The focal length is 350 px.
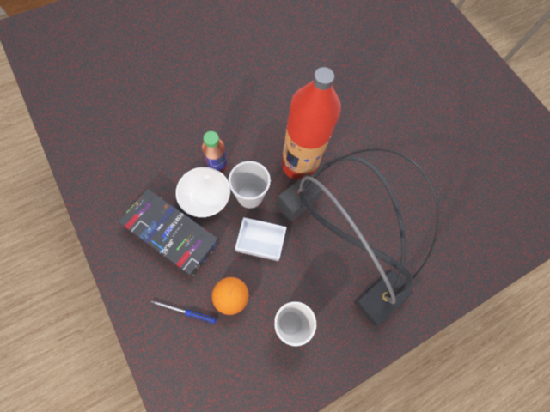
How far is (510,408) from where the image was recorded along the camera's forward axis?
1.382 metres

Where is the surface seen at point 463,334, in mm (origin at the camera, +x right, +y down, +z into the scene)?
(798, 543, 1463)

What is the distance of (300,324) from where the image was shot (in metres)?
0.705

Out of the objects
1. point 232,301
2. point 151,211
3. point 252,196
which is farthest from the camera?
point 252,196

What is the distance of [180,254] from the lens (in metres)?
0.701

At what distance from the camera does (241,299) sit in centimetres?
66.2

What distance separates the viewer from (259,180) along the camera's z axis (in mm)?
763

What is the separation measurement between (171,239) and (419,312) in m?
0.541

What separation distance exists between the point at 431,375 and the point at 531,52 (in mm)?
1859

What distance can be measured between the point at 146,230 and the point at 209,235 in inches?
5.09

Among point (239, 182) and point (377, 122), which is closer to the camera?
point (239, 182)

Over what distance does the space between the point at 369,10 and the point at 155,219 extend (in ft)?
2.716

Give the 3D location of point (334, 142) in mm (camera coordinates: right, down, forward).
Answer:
(146, -157, 848)

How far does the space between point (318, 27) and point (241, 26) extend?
8.41 inches

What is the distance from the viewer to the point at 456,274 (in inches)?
29.89

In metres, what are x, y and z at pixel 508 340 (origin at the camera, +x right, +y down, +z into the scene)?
(0.988, 0.569, 1.464)

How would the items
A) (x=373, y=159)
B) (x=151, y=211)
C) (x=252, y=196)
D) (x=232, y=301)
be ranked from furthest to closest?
(x=373, y=159)
(x=252, y=196)
(x=151, y=211)
(x=232, y=301)

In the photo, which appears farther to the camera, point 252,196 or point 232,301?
point 252,196

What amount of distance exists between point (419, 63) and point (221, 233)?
0.702 m

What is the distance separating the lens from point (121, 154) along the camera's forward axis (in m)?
0.807

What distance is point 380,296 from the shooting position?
70.2cm

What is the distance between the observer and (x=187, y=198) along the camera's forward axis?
30.46 inches

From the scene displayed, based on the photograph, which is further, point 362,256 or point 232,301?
point 362,256
